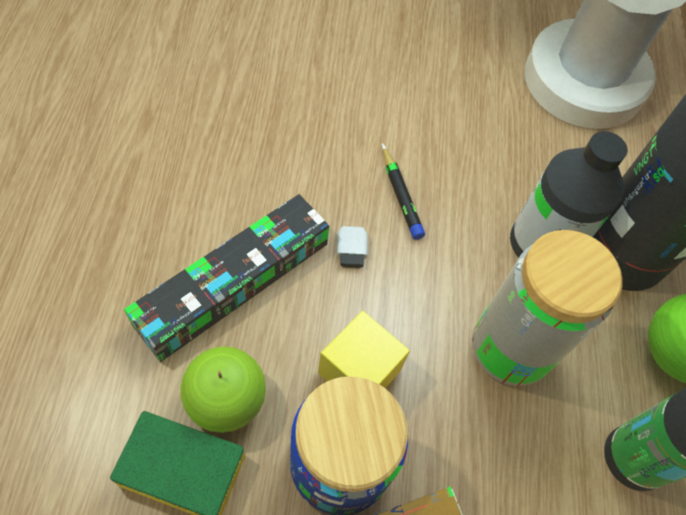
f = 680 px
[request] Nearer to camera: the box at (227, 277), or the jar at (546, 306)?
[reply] The jar is in front.
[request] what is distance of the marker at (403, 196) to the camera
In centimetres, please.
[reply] Its depth is about 66.3 cm.
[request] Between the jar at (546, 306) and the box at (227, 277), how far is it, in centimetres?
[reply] roughly 26.5 cm
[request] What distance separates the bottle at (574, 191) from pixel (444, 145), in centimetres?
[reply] Looks like 19.1 cm.
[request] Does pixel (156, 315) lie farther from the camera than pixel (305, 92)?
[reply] No.
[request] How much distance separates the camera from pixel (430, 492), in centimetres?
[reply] I'd say 54.7 cm.
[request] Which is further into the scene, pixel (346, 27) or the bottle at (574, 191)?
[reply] The farther one is pixel (346, 27).
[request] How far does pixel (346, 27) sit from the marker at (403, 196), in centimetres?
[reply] Roughly 24.4 cm in a straight line.
